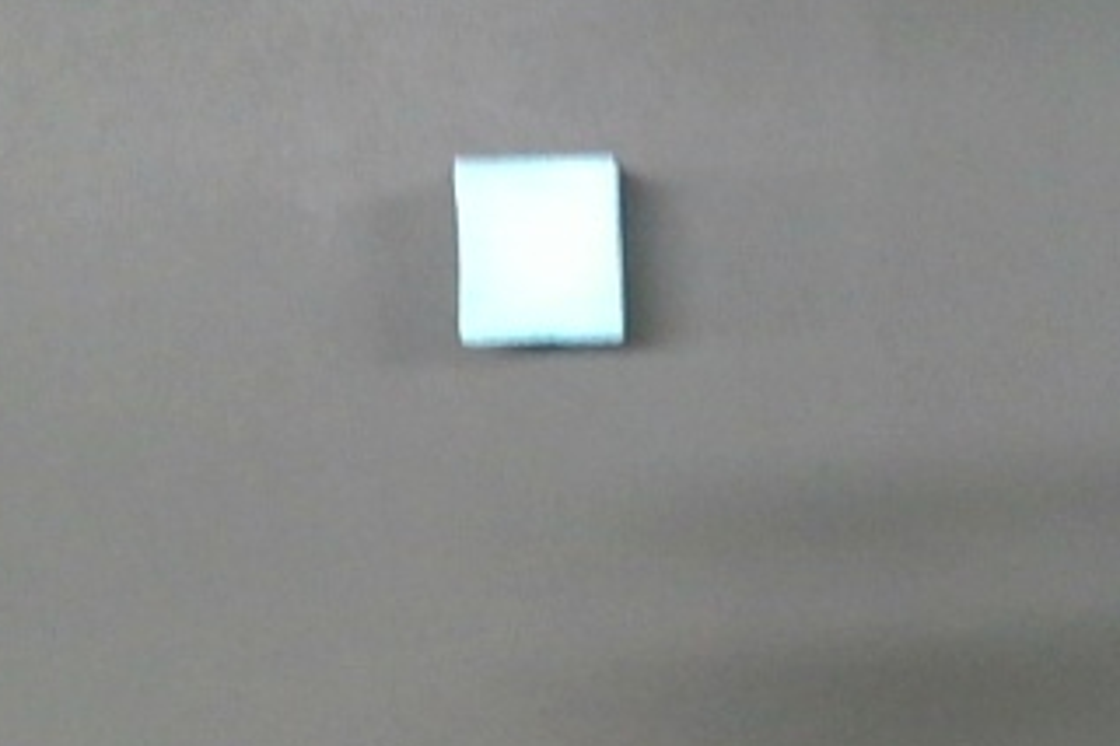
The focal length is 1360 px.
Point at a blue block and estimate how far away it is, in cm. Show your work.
Pixel: (540, 250)
Endpoints: (542, 157), (548, 349)
Apparent span = sqrt((548 - 542)**2 + (349 - 157)**2) = 192 px
Actual span ~ 6.8 cm
Distance = focal length * actual span / apparent span = 1360 * 6.8 / 192 = 48.2 cm
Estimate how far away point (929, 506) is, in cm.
54.9
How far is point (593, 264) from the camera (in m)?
0.483
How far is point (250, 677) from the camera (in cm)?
56.5
